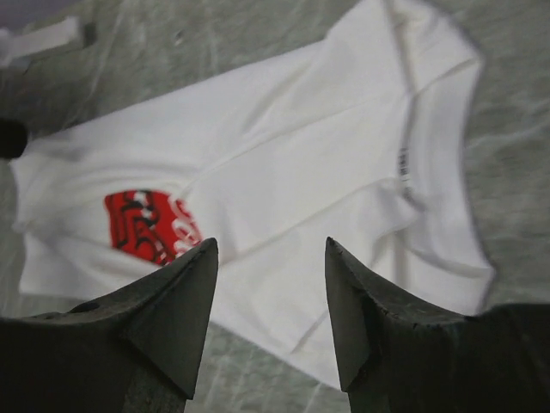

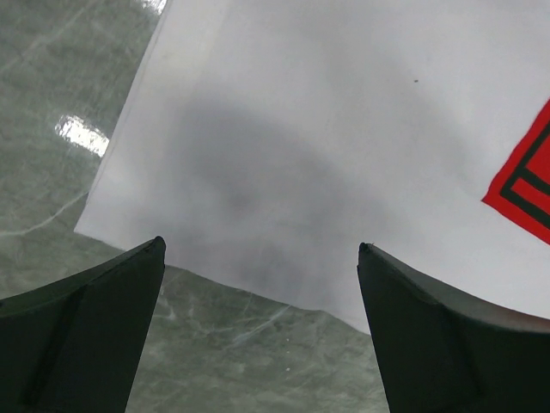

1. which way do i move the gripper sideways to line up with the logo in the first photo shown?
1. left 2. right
1.
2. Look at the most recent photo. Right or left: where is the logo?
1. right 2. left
1.
